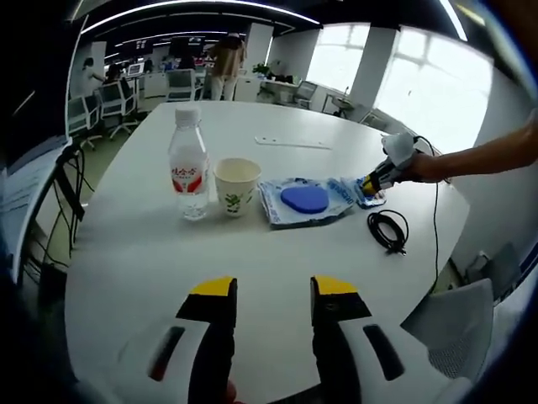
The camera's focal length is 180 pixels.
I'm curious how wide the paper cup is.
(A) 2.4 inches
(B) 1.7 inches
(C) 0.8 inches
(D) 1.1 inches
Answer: (A) 2.4 inches
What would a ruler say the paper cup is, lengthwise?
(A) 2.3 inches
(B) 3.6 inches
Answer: (B) 3.6 inches
